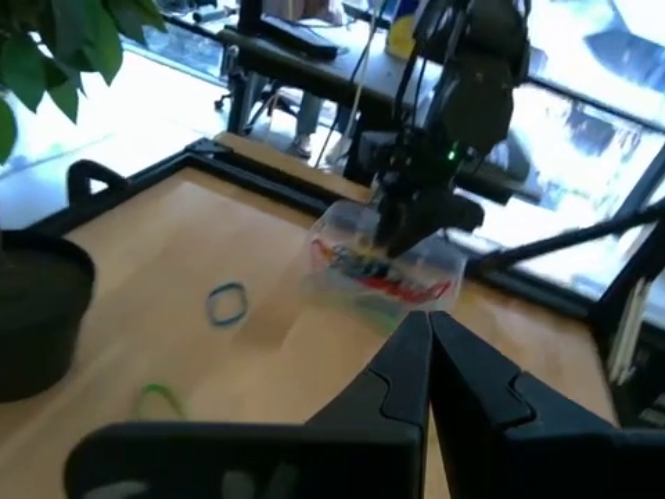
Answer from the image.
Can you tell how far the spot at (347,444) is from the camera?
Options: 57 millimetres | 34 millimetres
34 millimetres

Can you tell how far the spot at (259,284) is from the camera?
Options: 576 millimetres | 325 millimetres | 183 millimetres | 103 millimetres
576 millimetres

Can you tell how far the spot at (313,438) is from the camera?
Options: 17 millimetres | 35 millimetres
35 millimetres

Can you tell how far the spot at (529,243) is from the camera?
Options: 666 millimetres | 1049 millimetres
666 millimetres

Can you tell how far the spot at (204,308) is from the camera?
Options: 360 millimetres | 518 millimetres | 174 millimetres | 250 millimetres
518 millimetres

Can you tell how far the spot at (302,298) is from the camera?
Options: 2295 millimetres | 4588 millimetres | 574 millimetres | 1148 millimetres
574 millimetres

